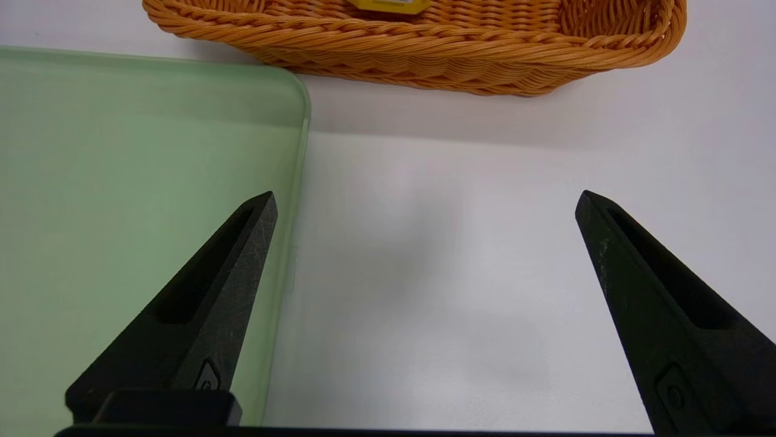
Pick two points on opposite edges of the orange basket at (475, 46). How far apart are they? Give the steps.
Physical size ≈ 25.2 cm
Edge pixels: (236, 47), (675, 47)
Size in the image = 675 − 236 = 439 px
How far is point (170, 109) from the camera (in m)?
0.291
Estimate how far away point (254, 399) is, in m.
0.235
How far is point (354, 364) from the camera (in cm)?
24.3
